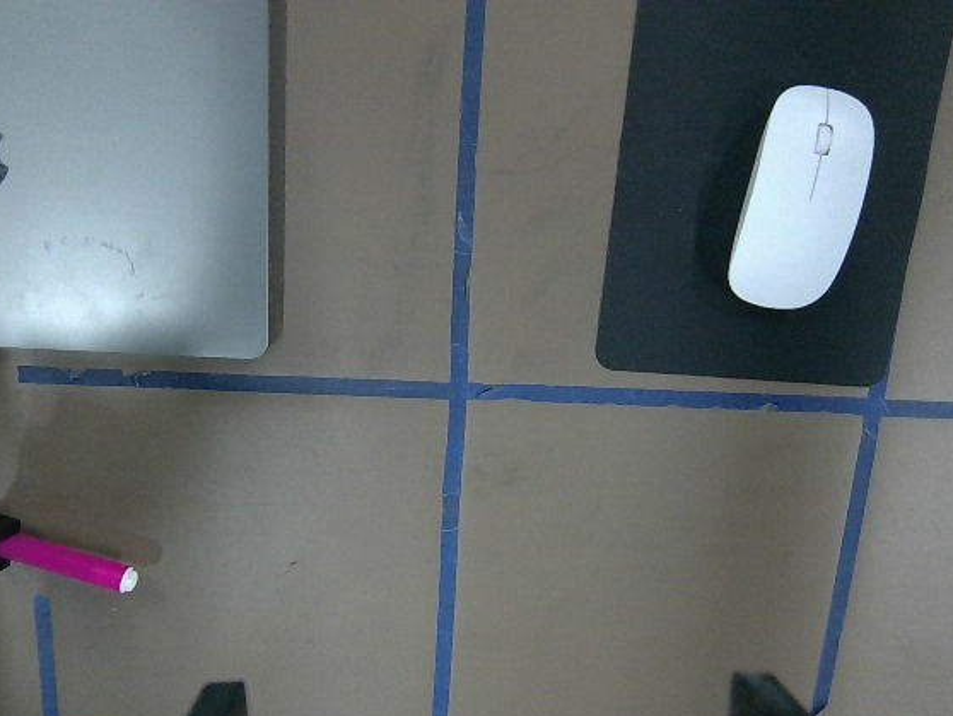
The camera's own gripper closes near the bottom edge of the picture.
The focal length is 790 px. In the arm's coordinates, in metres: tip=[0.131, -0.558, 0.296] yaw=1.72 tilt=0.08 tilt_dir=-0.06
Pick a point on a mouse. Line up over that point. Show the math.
Mouse: at (800, 195)
Where the gripper would land: (456, 422)
Gap right in the picture ≈ 0.175 m
Gap up in the picture ≈ 0.120 m
Picture right, in the arm's axes = (cos(yaw), sin(yaw)) = (cos(1.72), sin(1.72)) = (-0.149, 0.989)
Picture up, in the arm's axes = (-sin(yaw), cos(yaw)) = (-0.989, -0.149)
Move = gap right · picture right + gap up · picture up = 0.175 · (-0.149, 0.989) + 0.120 · (-0.989, -0.149) = (-0.145, 0.155) m
Goal = tip + move = (0.131, -0.558) + (-0.145, 0.155) = (-0.014, -0.403) m
Length of the move = √((-0.145)² + 0.155²) = 0.212 m
Lined up before the move (within 0.02 m)? 0.212 ≥ 0.02, so no
